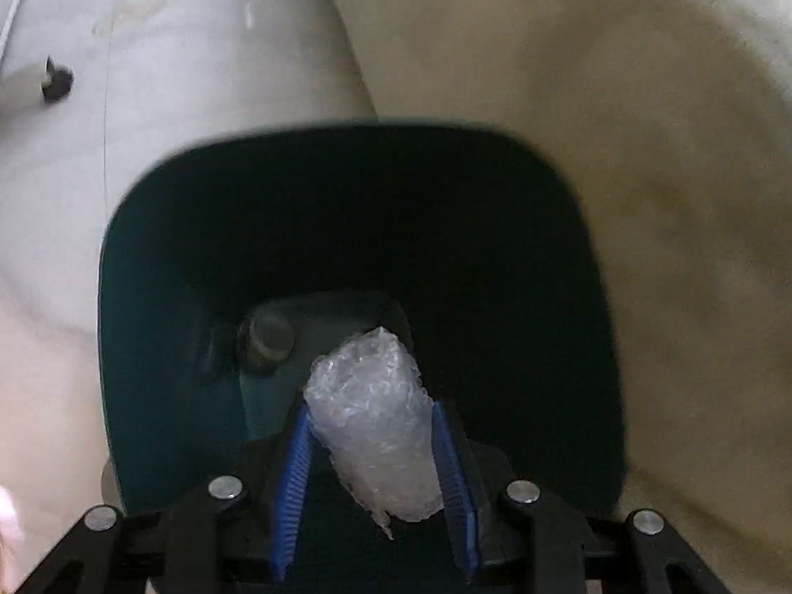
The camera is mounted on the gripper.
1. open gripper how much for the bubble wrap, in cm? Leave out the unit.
3.2
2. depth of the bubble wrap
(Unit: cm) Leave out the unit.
10.8
